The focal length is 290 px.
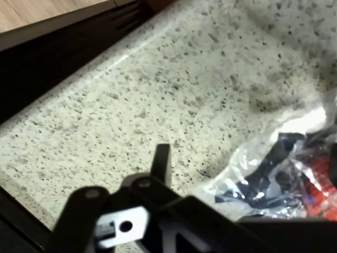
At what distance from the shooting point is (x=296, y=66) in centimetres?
21.2

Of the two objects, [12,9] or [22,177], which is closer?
[22,177]

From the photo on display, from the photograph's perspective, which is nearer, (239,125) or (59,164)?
(239,125)

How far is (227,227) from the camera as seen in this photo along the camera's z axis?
0.083 m

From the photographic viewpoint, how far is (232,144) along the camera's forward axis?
25.3 centimetres

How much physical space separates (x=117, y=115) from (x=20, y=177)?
0.436 ft

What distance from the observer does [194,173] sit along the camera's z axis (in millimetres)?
273

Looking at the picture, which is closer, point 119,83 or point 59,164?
point 119,83

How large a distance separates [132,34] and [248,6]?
8.9cm

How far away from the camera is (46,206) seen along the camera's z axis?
32.6 centimetres

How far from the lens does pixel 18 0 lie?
1.161m

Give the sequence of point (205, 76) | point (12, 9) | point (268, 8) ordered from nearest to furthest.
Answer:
point (268, 8) → point (205, 76) → point (12, 9)

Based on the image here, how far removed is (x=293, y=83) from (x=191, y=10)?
0.094 metres

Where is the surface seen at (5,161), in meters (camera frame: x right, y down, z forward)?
(-0.159, 0.034, 0.305)

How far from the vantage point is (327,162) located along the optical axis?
0.528 ft

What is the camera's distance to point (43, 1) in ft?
3.754

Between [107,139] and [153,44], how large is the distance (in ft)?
0.323

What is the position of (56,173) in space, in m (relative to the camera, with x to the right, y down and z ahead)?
(-0.109, 0.046, 0.301)

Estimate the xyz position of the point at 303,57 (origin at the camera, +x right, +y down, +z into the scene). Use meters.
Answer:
(0.100, -0.051, 0.209)

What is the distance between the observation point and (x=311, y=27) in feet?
0.651

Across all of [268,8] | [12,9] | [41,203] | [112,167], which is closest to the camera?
[268,8]

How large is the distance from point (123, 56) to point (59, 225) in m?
0.161
